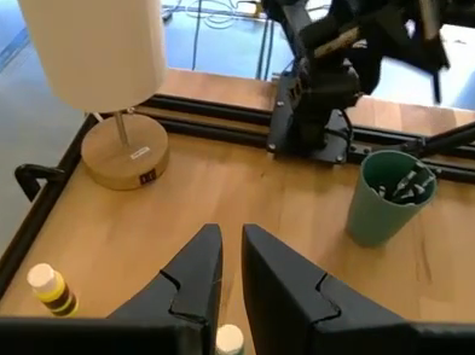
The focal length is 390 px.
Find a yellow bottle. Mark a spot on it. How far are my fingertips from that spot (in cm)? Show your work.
Where the fingertips would meet: at (228, 241), depth ~ 11.0 cm
Yellow bottle: at (52, 291), depth ~ 43.2 cm
Ahead = object depth - fingertip depth = 43.2 - 11.0 = 32.2 cm
Right of the fingertips ~ -16.5 cm
Down from the fingertips ~ 11.2 cm
Total distance = sqrt(ahead**2 + right**2 + down**2) = sqrt(32.2**2 + (-16.5)**2 + 11.2**2) = 37.9 cm
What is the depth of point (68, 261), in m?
0.54
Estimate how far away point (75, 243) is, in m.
0.56
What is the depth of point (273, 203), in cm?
59.0
